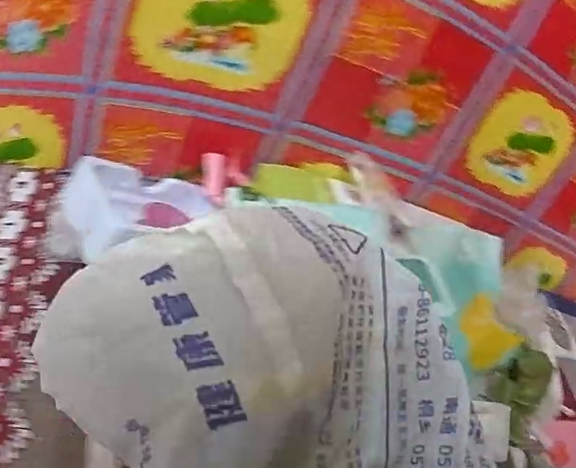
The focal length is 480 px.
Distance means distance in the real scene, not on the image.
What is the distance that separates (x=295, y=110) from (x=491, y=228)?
254 millimetres

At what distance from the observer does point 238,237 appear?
136mm

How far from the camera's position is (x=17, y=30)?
27.4 cm

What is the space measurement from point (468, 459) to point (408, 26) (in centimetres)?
31.0

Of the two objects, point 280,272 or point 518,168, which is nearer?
point 280,272

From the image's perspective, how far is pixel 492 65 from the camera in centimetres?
36.4

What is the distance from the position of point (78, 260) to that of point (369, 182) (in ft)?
0.755

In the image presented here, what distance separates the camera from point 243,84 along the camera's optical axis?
0.348m

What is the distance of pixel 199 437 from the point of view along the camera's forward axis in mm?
95

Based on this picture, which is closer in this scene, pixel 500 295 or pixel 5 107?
pixel 5 107

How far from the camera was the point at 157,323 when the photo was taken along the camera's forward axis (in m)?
0.109

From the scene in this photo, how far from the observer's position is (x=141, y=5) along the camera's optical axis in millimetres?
292

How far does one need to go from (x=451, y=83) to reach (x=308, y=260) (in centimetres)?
30.0

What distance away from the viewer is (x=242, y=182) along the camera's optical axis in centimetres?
34.5

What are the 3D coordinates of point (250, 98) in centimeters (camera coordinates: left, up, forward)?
(2.6, 10.5, 35.7)

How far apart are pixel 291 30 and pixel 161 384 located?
293mm

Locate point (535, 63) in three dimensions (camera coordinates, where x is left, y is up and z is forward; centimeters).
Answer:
(-21.5, 16.3, 36.4)

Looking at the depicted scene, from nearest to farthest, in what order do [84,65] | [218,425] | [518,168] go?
[218,425]
[84,65]
[518,168]

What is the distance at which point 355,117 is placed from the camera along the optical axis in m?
0.383

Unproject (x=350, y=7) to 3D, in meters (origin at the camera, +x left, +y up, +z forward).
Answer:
(-0.049, 0.168, 0.321)

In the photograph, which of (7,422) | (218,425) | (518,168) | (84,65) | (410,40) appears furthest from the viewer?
(518,168)

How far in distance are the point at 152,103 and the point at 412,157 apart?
0.727 feet
